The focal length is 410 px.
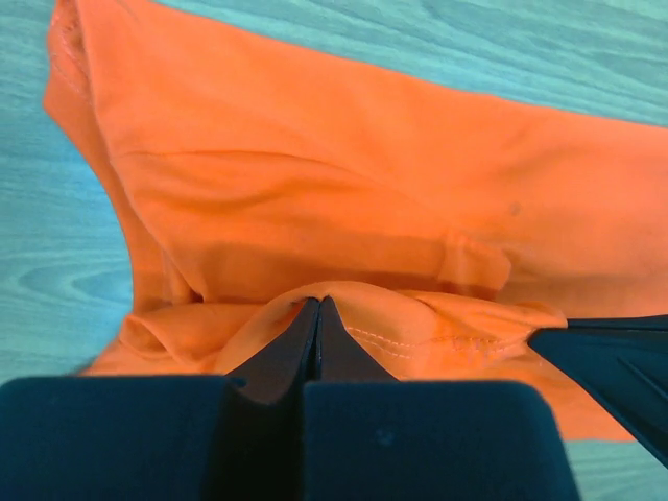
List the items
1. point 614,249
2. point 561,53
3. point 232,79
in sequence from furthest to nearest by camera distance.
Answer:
1. point 614,249
2. point 561,53
3. point 232,79

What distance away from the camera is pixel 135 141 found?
0.611ft

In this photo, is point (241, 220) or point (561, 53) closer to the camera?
point (241, 220)

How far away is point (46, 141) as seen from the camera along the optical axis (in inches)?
7.52

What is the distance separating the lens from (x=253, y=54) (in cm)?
20.1

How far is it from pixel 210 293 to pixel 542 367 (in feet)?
0.664

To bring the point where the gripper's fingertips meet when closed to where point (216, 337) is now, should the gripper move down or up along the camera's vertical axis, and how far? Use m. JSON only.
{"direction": "down", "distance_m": 0.023}

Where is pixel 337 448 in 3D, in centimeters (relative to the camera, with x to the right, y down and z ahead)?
(0.0, 1.4, 3.1)

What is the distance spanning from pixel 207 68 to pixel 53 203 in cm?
9.9

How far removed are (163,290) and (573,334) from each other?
7.94 inches

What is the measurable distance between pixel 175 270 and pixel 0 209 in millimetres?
86

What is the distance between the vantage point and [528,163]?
247 mm

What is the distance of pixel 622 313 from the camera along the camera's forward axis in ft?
0.948

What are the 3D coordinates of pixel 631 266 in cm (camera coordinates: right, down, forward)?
(20.5, 0.7, 28.1)

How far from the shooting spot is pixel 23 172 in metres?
0.191

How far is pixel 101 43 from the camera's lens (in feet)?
0.581

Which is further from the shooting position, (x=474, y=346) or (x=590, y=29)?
(x=590, y=29)

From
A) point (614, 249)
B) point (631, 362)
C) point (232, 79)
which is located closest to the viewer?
point (631, 362)

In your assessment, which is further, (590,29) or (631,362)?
(590,29)

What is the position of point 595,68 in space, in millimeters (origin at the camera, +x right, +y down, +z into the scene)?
(158, -115, 247)

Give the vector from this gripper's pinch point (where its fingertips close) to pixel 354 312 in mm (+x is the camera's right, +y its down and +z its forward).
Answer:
(14, 9, 35)

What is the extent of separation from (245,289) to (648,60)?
0.284 metres

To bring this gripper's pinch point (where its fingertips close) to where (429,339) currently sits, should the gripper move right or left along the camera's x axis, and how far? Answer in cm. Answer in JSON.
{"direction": "right", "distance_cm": 5.2}

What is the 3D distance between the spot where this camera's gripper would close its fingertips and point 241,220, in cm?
8.1

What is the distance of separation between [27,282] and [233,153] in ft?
0.396

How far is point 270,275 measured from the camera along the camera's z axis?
218 millimetres

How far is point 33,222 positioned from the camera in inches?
7.73
